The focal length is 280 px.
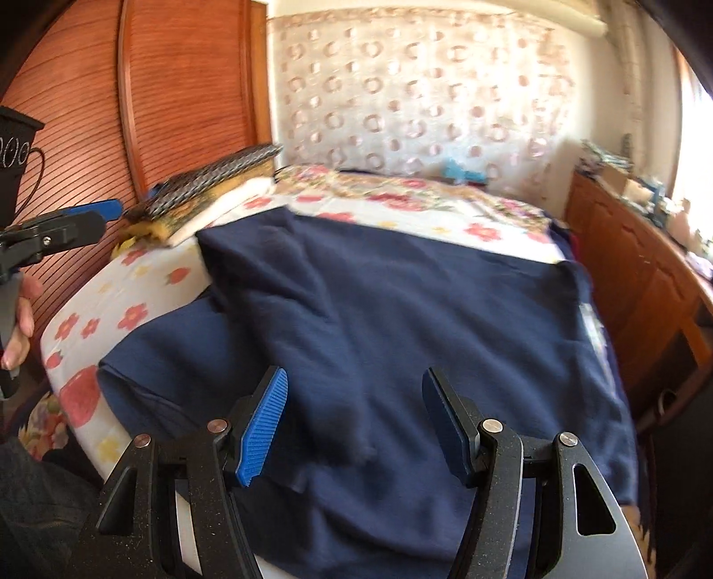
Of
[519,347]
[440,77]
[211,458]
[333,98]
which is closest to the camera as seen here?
[211,458]

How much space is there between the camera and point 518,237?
390 millimetres

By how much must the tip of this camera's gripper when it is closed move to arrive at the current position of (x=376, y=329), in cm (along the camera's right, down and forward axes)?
(1.5, -1.8, 9.7)

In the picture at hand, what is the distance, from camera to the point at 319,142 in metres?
1.99

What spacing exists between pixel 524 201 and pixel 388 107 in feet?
4.02

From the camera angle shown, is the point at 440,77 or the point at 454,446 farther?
the point at 440,77

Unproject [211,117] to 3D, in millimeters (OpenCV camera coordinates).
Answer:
(-621, -809, 876)

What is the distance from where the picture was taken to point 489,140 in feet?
5.17

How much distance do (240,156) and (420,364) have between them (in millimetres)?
455

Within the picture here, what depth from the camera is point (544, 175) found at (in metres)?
1.55

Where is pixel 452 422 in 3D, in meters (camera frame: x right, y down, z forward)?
(0.031, 0.037, 0.080)

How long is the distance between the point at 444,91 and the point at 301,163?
131.8cm

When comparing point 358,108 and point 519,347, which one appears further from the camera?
point 358,108

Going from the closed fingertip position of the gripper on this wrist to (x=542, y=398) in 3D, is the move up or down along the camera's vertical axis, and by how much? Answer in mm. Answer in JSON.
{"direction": "down", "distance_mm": 31}

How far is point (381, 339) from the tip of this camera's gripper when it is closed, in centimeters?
9.2

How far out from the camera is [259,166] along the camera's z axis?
0.45m

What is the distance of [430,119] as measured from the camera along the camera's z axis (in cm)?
162.7

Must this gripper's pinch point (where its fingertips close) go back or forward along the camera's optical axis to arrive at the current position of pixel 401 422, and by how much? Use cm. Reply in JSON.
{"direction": "forward", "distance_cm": 3.8}

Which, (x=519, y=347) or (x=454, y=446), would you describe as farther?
(x=519, y=347)

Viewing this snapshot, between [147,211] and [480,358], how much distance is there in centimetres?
42.9

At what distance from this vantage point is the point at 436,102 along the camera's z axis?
1526 mm

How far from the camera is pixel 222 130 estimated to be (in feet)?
3.17

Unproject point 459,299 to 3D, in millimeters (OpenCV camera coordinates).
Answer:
(98, -7, 255)

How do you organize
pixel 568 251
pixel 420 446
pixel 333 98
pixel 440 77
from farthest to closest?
pixel 333 98
pixel 440 77
pixel 568 251
pixel 420 446

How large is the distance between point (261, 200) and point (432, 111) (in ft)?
5.81

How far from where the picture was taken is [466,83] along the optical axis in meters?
1.35

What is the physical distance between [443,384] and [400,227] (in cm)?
34.1
